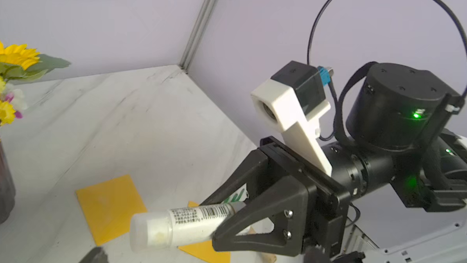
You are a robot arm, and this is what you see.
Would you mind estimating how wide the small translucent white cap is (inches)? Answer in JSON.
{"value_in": 1.2}

